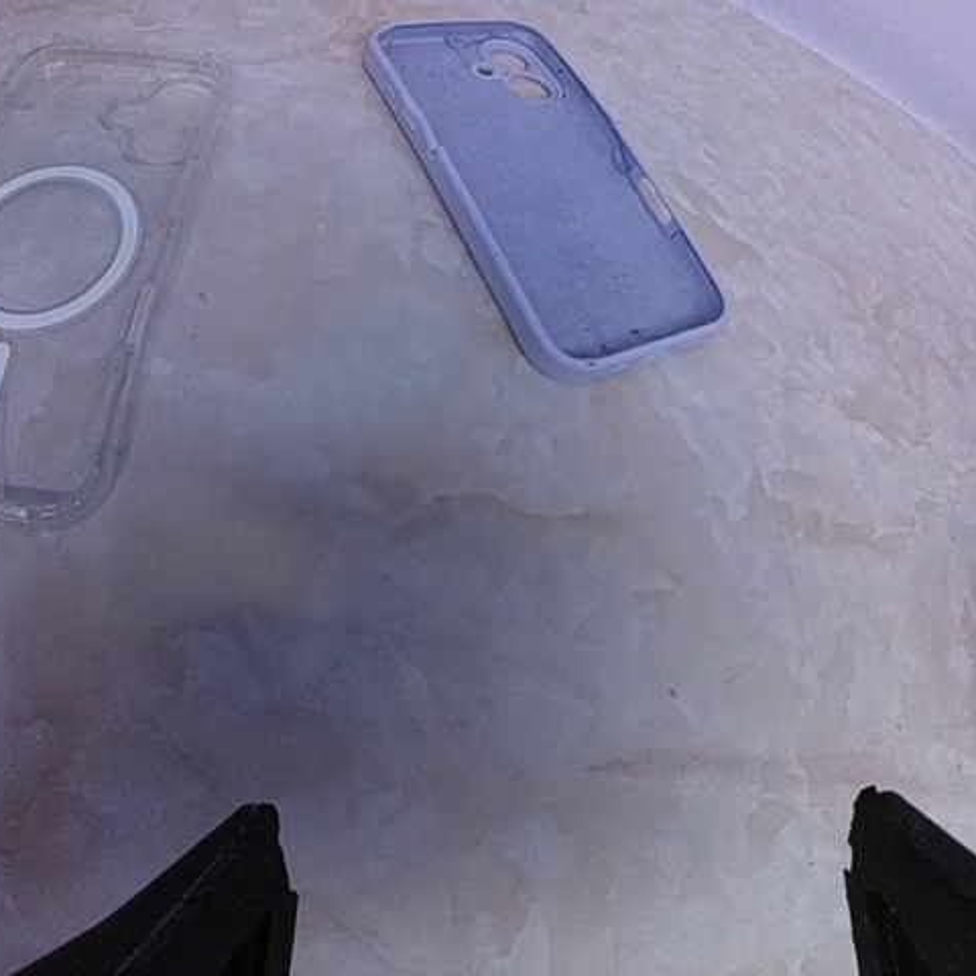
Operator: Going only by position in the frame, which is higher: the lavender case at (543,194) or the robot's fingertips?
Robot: the lavender case at (543,194)
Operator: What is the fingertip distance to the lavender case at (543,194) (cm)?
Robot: about 19.2 cm
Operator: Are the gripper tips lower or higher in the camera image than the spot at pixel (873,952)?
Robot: higher
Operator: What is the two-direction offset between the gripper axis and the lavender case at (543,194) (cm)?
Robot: 0.5 cm left and 7.6 cm up
